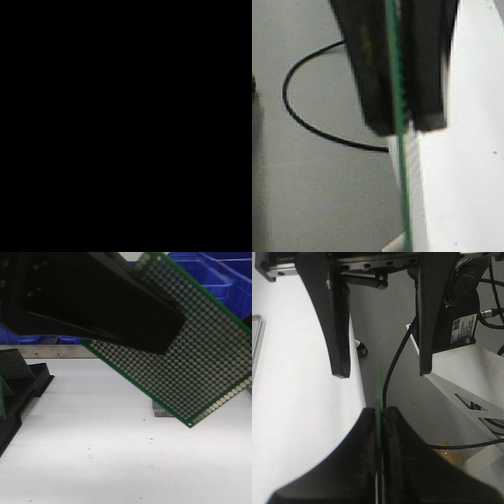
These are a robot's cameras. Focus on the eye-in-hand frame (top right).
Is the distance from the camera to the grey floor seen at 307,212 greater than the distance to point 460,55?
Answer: Yes.
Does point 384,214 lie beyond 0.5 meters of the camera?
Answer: Yes.
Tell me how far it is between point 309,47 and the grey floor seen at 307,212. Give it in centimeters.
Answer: Roughly 47.9 centimeters.
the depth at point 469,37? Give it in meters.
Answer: Roughly 0.448 meters.
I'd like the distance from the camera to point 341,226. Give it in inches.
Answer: Roughly 49.3 inches.
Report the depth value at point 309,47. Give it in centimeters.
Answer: Roughly 157.7 centimeters.
